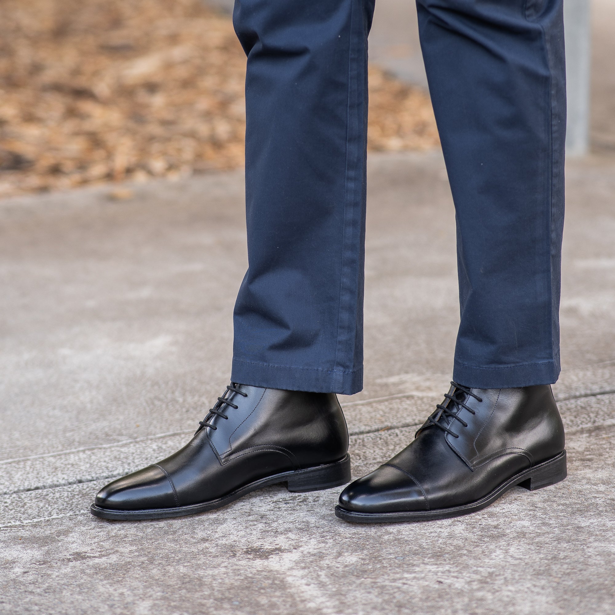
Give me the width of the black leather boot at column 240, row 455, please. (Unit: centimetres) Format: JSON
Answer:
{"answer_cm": 11.0}
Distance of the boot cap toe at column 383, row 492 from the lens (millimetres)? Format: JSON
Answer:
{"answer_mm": 1368}
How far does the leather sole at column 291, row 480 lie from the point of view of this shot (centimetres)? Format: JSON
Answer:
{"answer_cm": 146.6}
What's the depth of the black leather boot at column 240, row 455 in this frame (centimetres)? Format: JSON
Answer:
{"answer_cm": 142.9}
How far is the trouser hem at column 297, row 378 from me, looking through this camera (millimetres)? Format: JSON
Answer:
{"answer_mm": 1428}
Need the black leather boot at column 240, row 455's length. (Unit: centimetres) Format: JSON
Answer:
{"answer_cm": 30.2}
